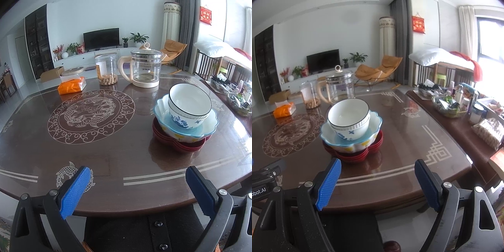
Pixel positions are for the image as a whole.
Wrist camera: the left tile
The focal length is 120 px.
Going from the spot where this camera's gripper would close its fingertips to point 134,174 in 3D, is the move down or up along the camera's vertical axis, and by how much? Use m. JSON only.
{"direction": "down", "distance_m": 0.067}

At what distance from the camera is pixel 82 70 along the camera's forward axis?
8.039 ft

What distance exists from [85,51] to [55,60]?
86.1cm

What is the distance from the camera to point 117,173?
0.261 meters

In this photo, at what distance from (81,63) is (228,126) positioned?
10.121ft

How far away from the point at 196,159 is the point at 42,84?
3343mm

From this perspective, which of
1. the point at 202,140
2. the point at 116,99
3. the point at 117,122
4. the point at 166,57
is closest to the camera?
the point at 202,140

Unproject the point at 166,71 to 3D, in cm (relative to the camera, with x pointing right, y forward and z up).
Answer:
(76.0, 207.4, 107.5)

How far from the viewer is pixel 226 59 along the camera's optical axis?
1.177 meters

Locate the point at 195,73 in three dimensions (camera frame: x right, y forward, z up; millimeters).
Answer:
(1423, 2045, 1135)

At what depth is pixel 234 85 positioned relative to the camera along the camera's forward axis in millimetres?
674

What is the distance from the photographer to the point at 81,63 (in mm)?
2525

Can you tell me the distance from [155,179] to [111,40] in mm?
3019

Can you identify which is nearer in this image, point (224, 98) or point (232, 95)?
point (232, 95)

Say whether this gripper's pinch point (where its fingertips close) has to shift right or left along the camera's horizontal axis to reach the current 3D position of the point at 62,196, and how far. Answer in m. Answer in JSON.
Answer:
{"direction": "left", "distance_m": 0.057}

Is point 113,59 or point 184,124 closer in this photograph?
point 184,124

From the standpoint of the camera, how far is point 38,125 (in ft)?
1.354

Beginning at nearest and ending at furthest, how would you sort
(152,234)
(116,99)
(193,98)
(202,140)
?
(152,234), (202,140), (193,98), (116,99)

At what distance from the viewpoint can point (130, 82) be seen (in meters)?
0.587

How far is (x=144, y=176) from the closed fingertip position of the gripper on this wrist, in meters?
0.146

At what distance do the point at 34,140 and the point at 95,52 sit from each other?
2734 millimetres

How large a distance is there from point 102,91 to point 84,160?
0.356 m

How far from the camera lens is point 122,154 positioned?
11.77 inches

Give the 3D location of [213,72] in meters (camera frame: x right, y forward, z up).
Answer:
(1.519, 1.557, 1.004)

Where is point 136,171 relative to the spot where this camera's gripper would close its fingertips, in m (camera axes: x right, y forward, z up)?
(0.010, 0.134, -0.064)

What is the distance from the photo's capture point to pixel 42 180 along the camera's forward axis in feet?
0.803
